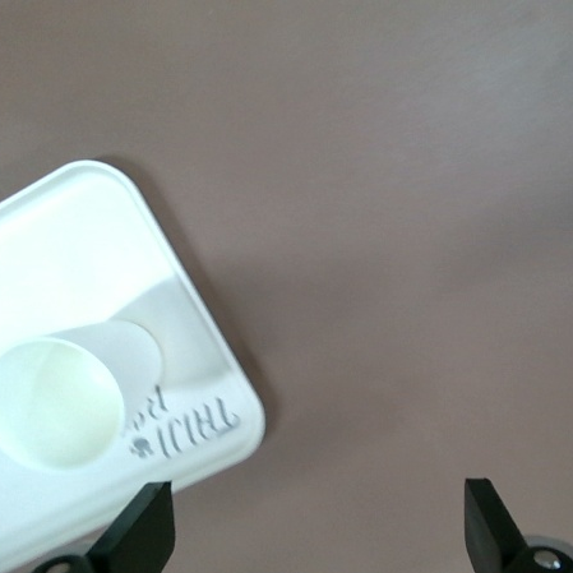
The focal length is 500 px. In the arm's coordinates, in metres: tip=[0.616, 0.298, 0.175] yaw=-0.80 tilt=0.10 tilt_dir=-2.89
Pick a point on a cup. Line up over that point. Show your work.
Cup: at (60, 394)
Spot straight below the gripper: (345, 345)
Gap right in the picture ≈ -0.172 m
Gap up in the picture ≈ -0.019 m
Picture right, in the arm's axes = (cos(yaw), sin(yaw)) = (cos(-0.80), sin(-0.80)) = (0.697, -0.717)
Picture up, in the arm's axes = (-sin(yaw), cos(yaw)) = (0.717, 0.697)
Move = gap right * picture right + gap up * picture up = -0.172 * (0.697, -0.717) + (-0.019) * (0.717, 0.697) = (-0.134, 0.110) m
Target = tip + move = (0.616, 0.298) + (-0.134, 0.110) = (0.482, 0.408) m
Length of the move = sqrt((-0.134)^2 + 0.110^2) = 0.173 m
Lined up before moving (within 0.02 m)? 0.173 >= 0.02, so no
